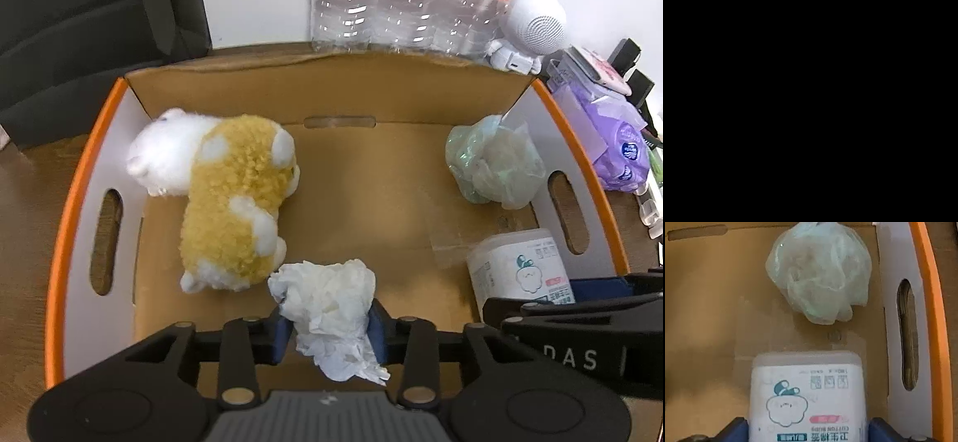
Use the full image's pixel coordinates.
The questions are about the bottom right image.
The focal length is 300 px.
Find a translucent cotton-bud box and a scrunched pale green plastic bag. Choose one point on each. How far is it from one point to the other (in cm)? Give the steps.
Translucent cotton-bud box: at (807, 418), depth ≈ 13.0 cm
Scrunched pale green plastic bag: at (818, 277), depth ≈ 15.8 cm
Gap in the image plane ≈ 7.0 cm
Depth gap = 15.8 - 13.0 = 2.8 cm
Straight-line distance = sqrt(gap in the image plane^2 + depth gap^2) = sqrt(7.0^2 + 2.8^2) = 7.5 cm
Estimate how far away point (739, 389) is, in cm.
19.5
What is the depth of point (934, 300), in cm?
13.4
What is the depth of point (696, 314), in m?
0.211
